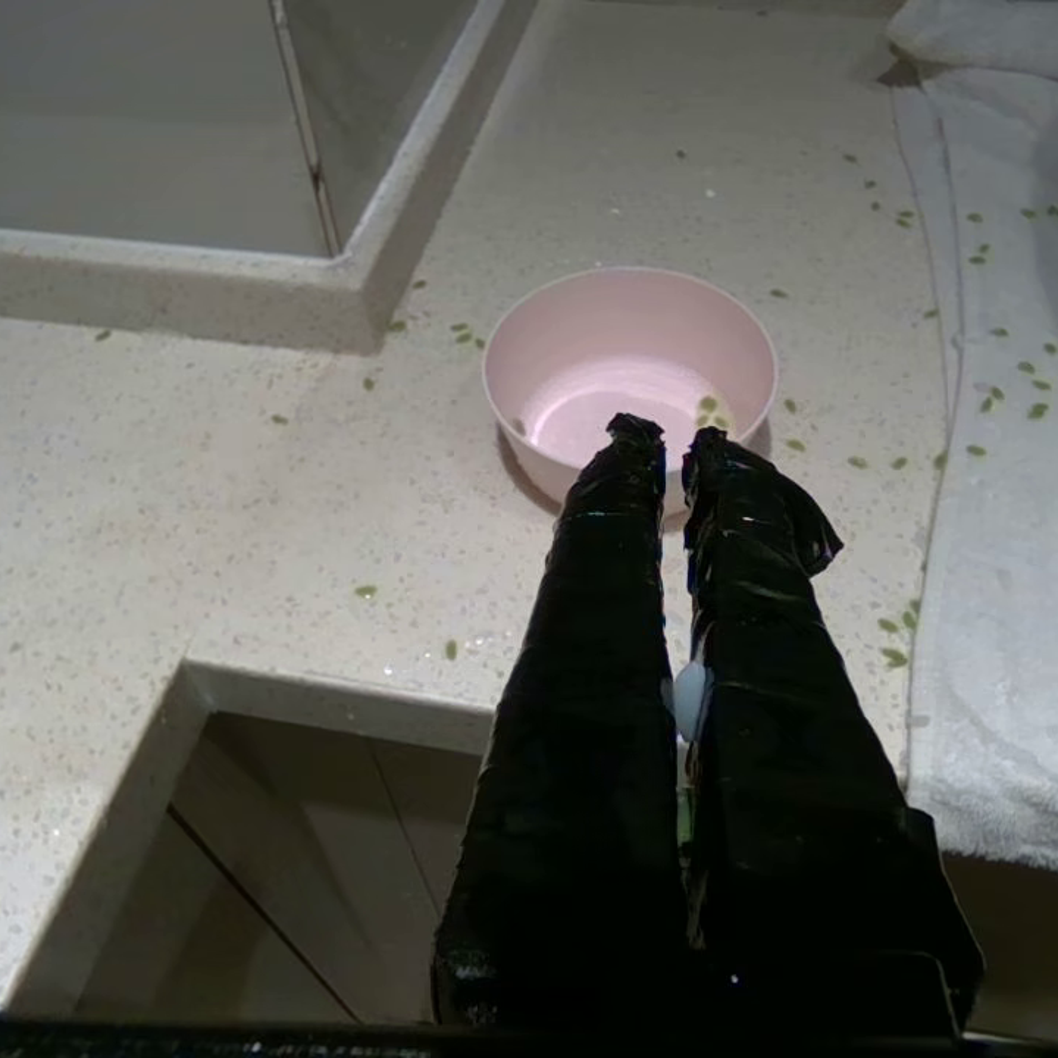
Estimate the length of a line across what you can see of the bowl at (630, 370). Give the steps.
Actual size ≈ 12.4 cm
Edge pixels: (491, 409), (766, 333)
Apparent size = √((766 - 491)² + (409 - 333)²) = 285 px
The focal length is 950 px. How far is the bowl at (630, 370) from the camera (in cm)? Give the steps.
Distance from the camera = focal length × actual size / apparent size = 950 × 12.4 / 285 = 41.3 cm
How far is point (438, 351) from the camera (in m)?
0.470
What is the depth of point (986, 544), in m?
0.397
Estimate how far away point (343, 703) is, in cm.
36.1
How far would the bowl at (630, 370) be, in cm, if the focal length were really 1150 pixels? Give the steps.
Distance from the camera = focal length × actual size / apparent size = 1150 × 12.4 / 285 = 50.0 cm
